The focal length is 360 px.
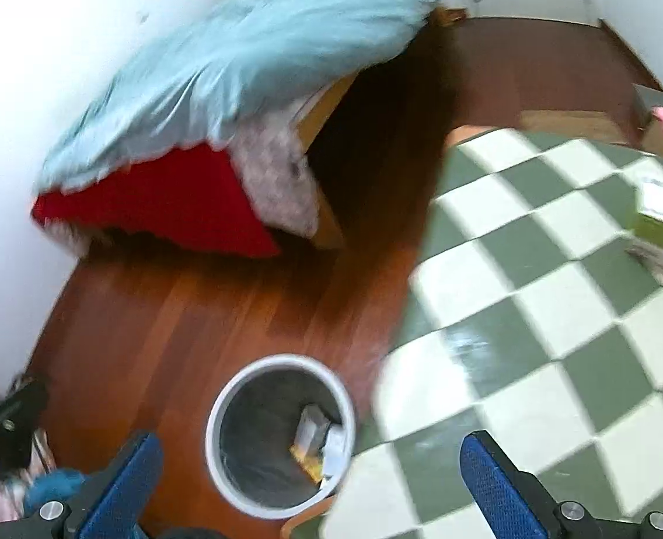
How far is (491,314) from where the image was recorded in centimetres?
30.2

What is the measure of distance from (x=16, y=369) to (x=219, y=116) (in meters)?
1.736

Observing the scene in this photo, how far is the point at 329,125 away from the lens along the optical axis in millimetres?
1423

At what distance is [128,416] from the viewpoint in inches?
37.21

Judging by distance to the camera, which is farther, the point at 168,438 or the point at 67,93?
the point at 67,93

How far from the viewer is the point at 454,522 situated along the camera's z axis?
21.1 cm

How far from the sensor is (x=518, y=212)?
354 millimetres

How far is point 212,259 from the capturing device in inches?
47.11

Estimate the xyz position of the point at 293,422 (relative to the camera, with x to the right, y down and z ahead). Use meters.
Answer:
(-0.074, 0.297, 0.656)

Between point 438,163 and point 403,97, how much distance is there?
489mm

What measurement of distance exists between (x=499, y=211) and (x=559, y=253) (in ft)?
0.271

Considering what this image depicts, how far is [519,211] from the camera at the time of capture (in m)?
0.355

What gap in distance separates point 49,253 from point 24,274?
0.591 ft

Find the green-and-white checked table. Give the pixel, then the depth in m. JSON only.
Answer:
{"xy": [536, 342], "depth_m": 0.271}

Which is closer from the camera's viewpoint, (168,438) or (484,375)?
(484,375)

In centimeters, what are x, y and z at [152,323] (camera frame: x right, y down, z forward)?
(-62.5, 17.1, 113.8)

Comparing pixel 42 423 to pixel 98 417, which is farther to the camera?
pixel 42 423

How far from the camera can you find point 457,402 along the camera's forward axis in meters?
0.269
